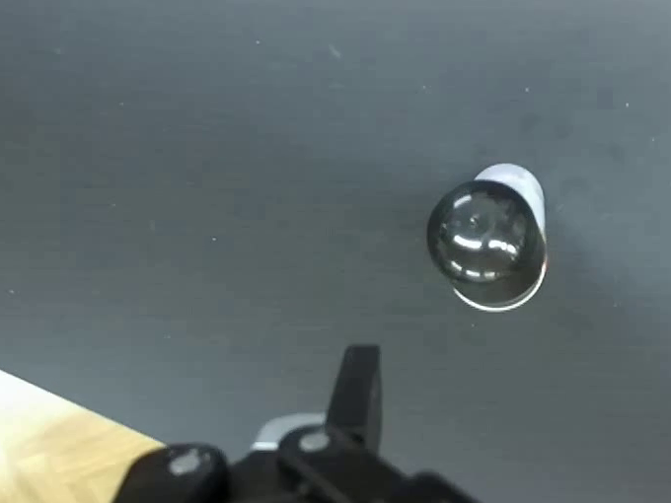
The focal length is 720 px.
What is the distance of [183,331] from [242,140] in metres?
0.165

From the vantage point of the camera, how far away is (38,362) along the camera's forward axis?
640mm

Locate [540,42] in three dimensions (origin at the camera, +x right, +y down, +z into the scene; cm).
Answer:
(13.1, -13.4, 45.9)

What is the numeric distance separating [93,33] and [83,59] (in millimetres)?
21

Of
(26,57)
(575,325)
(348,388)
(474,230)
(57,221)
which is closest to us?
(348,388)

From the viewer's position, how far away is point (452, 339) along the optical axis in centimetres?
53.7

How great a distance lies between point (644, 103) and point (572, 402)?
226 millimetres

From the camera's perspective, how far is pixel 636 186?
468 mm

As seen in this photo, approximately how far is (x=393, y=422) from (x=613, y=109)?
29.0 centimetres

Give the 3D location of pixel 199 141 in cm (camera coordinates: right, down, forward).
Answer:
(-9.4, -7.8, 54.2)

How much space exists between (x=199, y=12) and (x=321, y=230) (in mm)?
166

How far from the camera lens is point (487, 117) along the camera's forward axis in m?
0.481

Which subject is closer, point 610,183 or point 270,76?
point 610,183

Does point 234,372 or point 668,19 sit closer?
point 668,19

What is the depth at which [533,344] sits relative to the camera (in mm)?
522

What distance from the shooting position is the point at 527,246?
328 mm

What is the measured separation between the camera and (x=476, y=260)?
32.2 centimetres

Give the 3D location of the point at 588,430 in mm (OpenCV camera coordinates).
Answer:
(195, 138, 531)

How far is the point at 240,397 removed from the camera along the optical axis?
601 mm

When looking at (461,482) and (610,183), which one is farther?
(461,482)

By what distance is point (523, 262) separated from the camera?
0.329 meters

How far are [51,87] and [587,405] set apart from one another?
1.493 ft

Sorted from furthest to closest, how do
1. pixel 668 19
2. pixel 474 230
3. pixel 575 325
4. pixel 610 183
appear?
pixel 575 325, pixel 610 183, pixel 668 19, pixel 474 230
